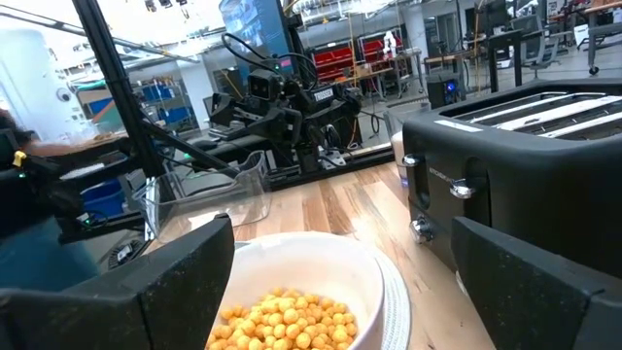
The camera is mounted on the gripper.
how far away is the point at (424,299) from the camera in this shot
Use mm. 333 millimetres.
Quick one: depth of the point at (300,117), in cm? 61.1 centimetres.
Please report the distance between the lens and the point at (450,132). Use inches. 11.5 inches.
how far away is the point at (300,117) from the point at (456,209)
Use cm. 38.2 centimetres.
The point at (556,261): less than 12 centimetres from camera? Yes.
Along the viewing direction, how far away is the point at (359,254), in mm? 280 millimetres.
